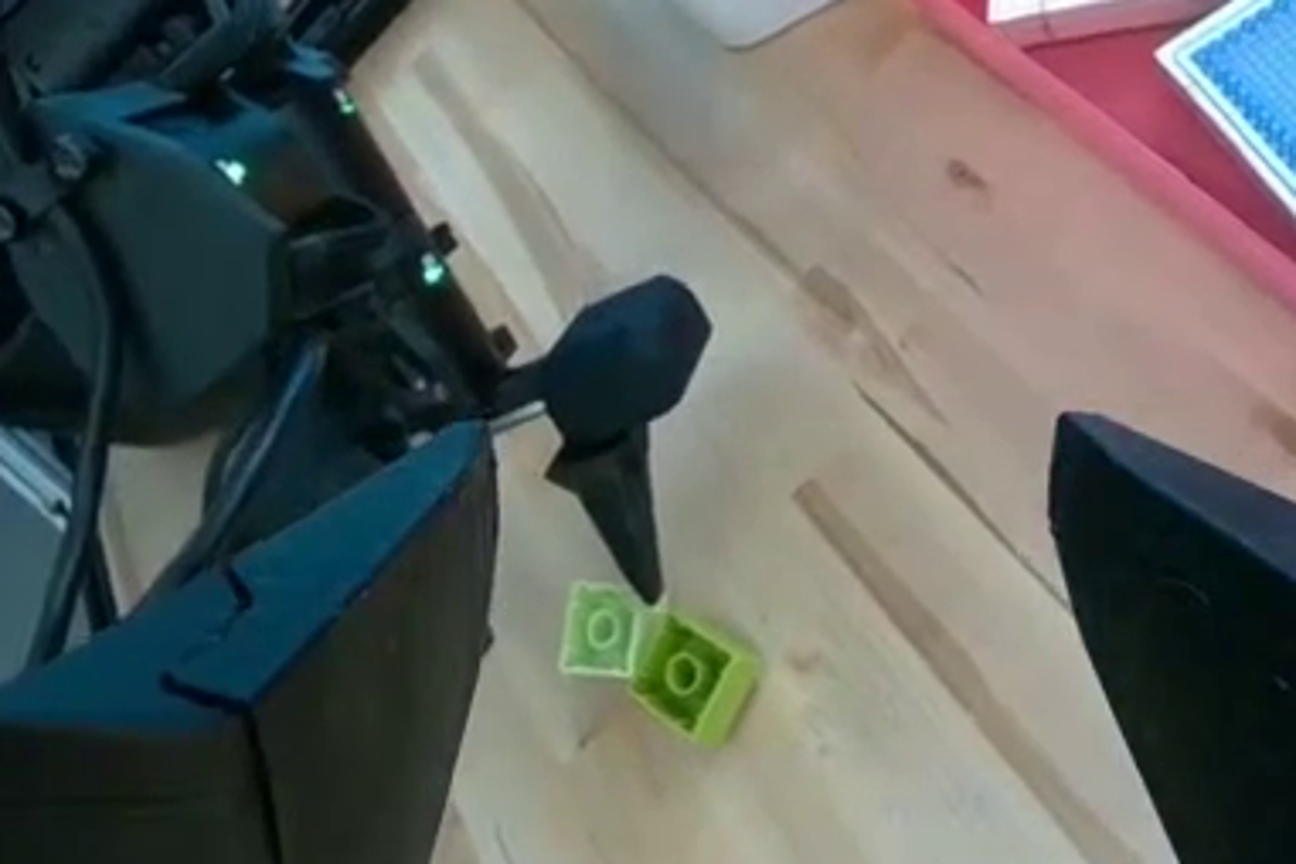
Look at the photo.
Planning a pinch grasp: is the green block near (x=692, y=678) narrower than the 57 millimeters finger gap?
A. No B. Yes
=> B
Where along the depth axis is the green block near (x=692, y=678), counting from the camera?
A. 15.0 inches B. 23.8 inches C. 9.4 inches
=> A
